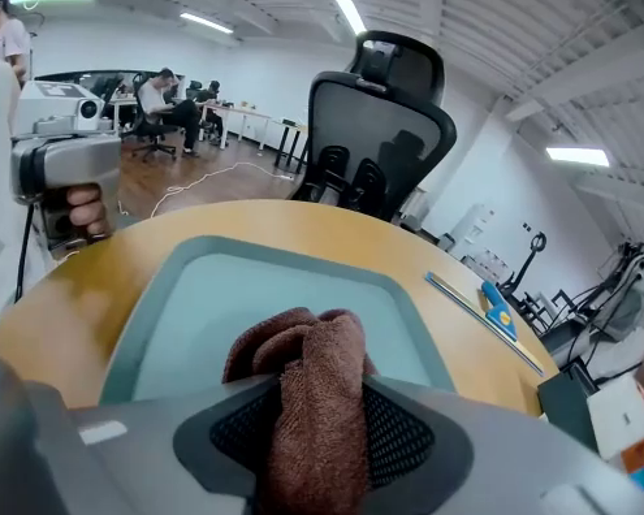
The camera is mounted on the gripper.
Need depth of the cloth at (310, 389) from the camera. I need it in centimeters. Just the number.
7.4
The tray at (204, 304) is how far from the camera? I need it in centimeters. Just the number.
13.0
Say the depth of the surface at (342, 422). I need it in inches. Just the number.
2.5
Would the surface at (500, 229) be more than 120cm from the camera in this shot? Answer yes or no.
Yes
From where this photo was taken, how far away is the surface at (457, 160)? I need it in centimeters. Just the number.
296.9
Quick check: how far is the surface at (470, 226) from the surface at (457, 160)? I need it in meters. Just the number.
1.213
